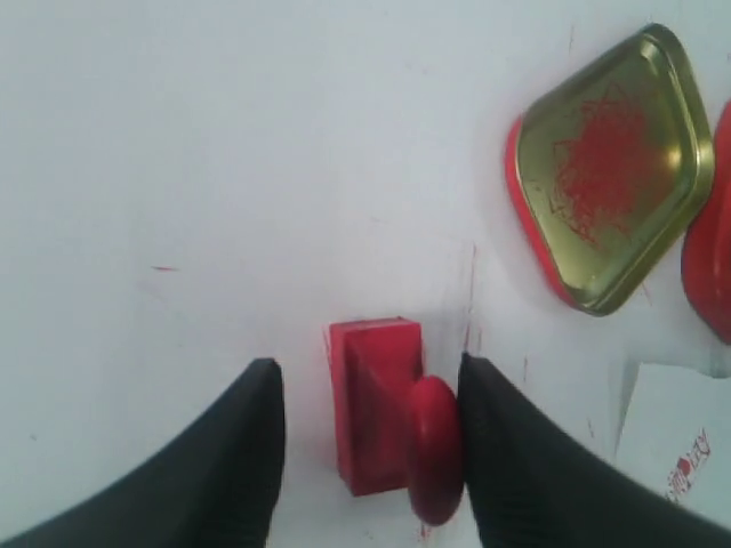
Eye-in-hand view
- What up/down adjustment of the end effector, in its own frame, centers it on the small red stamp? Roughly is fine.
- Go 0.11 meters down.
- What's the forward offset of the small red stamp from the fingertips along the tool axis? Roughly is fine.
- Estimated 0.10 meters.
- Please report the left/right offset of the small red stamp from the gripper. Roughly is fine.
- Just about 0.14 meters right.
